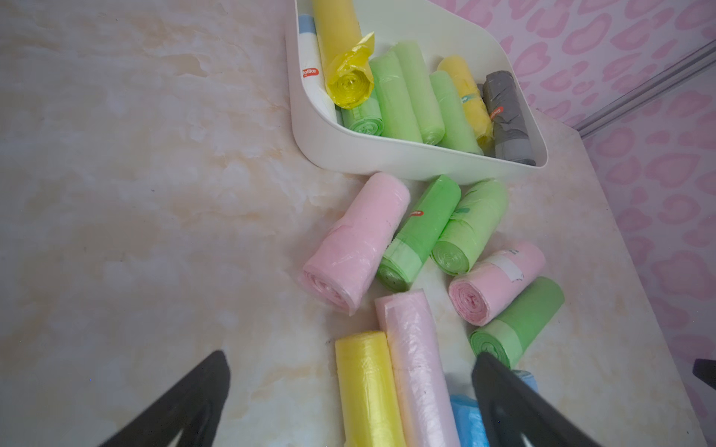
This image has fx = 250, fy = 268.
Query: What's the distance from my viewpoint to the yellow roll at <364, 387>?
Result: around 18.0 cm
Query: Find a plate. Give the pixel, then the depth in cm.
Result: I don't see any plate in this image.
